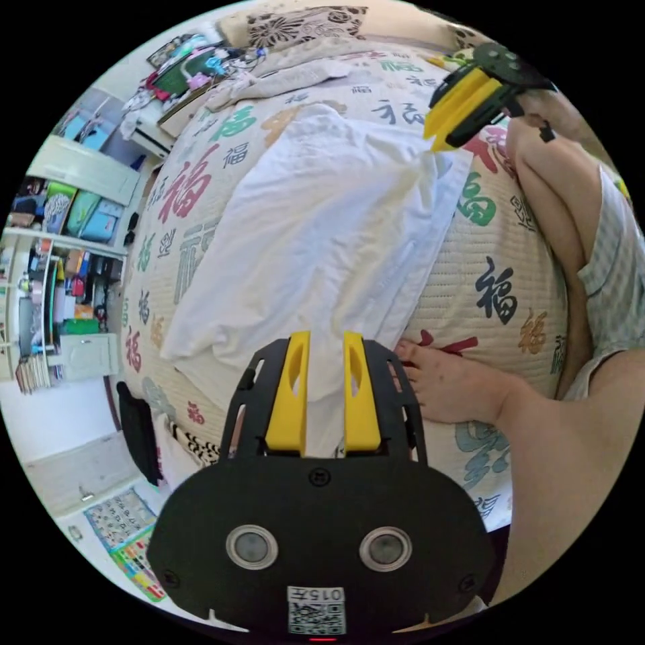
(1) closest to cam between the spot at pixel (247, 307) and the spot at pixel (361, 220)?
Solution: The spot at pixel (361, 220) is closest.
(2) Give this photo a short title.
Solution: Handling laundry with grippers
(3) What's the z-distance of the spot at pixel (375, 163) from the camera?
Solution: Its depth is about 22.8 cm.
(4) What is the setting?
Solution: It is a cluttered bedroom, with a patterned cover spread over the bed.
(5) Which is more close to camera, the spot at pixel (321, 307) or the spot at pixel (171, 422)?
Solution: The spot at pixel (321, 307) is in front.
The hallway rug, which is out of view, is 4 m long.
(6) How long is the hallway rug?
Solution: The hallway rug is 4 m long.
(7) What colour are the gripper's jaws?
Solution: Bright yellow
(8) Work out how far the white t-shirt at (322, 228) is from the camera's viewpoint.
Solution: That's 25.2 cm.
